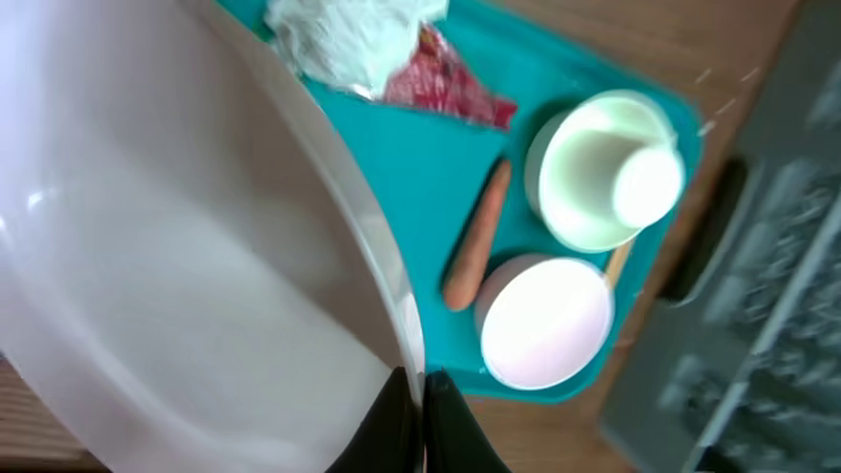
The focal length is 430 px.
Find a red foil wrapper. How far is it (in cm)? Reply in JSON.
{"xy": [436, 86], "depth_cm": 29.8}
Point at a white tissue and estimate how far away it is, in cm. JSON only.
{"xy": [346, 40], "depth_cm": 24.7}
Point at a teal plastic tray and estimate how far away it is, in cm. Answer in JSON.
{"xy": [427, 155], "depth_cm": 32.7}
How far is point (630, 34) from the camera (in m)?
0.35
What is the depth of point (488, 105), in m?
0.30
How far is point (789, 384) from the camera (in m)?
0.46
